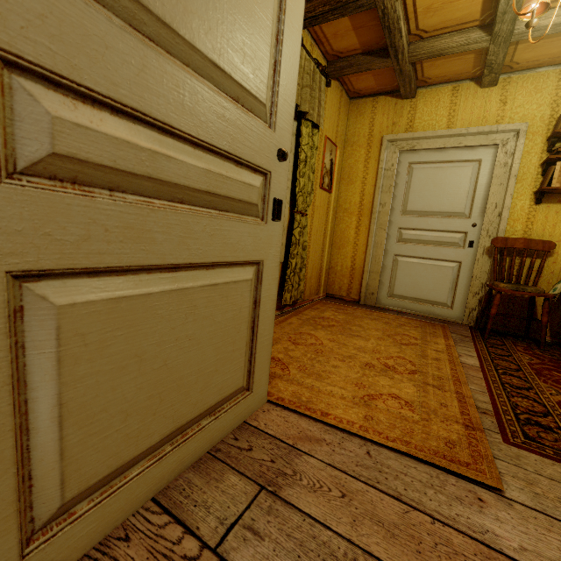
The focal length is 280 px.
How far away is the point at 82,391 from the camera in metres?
0.65

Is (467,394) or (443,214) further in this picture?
(443,214)

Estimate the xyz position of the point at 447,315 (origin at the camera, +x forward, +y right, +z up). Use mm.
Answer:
(3689, 2196, -455)

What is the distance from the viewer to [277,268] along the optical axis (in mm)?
1324

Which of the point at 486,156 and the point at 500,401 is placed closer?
the point at 500,401

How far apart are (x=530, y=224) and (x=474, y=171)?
0.88m

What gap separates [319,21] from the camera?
99.4 inches

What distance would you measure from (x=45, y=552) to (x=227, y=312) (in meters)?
0.73

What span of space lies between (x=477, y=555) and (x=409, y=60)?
3.83 metres

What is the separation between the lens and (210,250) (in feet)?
3.05

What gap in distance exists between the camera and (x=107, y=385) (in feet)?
2.29

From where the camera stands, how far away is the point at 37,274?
21.8 inches

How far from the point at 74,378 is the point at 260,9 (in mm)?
1248

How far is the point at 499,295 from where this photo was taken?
9.54ft

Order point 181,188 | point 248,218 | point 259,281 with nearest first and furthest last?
point 181,188
point 248,218
point 259,281

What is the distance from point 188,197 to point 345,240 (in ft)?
11.9

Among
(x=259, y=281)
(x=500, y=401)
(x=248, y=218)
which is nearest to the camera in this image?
(x=248, y=218)

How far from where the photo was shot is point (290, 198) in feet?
9.95

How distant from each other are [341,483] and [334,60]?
3.96 m

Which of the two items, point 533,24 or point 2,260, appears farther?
point 533,24

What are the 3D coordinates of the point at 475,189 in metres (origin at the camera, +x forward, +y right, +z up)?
(3.43, 2.39, 1.11)

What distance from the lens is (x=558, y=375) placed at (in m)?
2.20

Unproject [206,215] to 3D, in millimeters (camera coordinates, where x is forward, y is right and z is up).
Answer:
(893, -236, 208)
